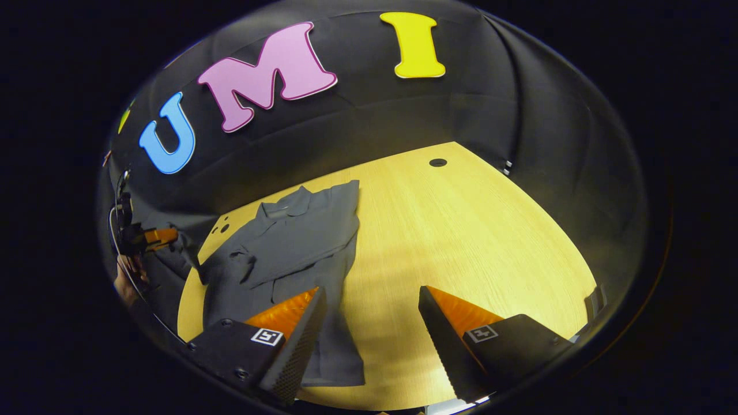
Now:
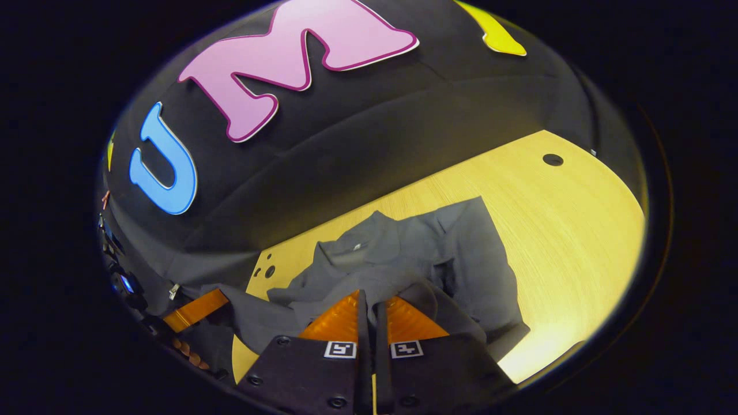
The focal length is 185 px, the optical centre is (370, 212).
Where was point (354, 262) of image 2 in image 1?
[280, 215]
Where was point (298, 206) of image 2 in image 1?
[253, 178]
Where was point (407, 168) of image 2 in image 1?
[326, 160]
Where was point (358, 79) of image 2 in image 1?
[298, 104]
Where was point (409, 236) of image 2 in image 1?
[315, 201]
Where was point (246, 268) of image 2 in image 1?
[207, 228]
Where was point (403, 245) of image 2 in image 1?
[308, 206]
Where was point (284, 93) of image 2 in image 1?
[258, 108]
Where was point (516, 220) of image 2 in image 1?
[380, 196]
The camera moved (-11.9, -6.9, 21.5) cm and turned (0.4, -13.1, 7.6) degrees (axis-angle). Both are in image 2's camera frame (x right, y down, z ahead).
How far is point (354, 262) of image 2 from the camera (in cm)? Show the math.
In image 1: (280, 215)
Lens distortion: too large to triangulate
Depth ≈ 35.8 cm
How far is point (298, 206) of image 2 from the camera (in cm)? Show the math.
In image 1: (253, 178)
Lens distortion: too large to triangulate
Depth ≈ 43.0 cm
